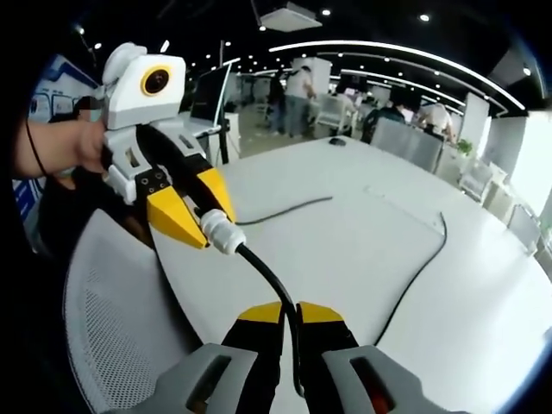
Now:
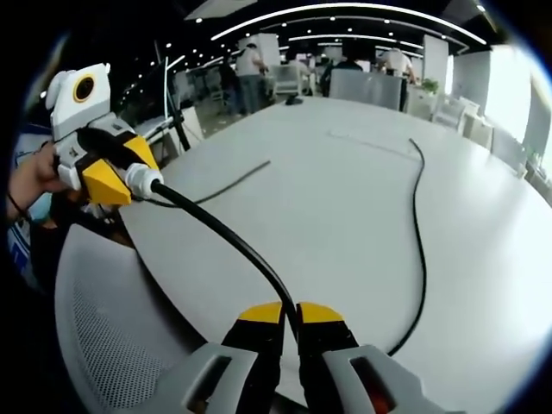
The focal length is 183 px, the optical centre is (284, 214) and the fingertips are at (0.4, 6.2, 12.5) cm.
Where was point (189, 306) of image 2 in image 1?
[200, 318]
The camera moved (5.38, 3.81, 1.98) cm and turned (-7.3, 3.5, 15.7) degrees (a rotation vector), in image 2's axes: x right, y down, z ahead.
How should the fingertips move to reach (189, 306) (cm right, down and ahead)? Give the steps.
In image 1: (200, 318)
Lens distortion: too large to triangulate
Estimated depth ≈ 21.0 cm
Right of the camera ≈ -13.5 cm
Down from the camera ≈ 13.1 cm
Offset = (right, down, depth) - fingertips = (-13.5, 13.1, 21.0) - (0.4, 6.2, 12.5) = (-13.9, 6.9, 8.5) cm
Is that point where the fingertips would close? no
